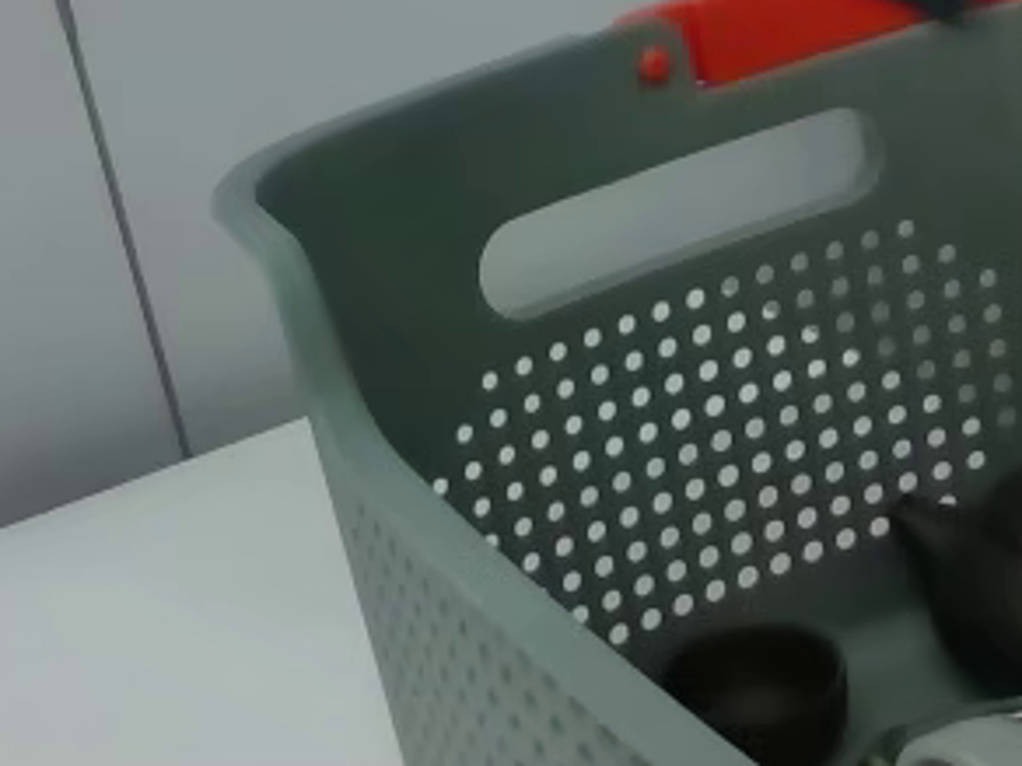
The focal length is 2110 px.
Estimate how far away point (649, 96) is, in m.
0.518
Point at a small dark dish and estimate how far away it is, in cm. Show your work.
Pixel: (771, 687)
Opposite edges: (710, 636), (839, 738)
Size in pixels = √((839 - 710)² + (738 - 636)²) = 164 px
Real size ≈ 4.3 cm
Distance = focal length × real size / size in pixels = 2110 × 4.3 / 164 = 55.3 cm
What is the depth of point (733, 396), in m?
0.549
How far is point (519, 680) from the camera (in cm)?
36.9
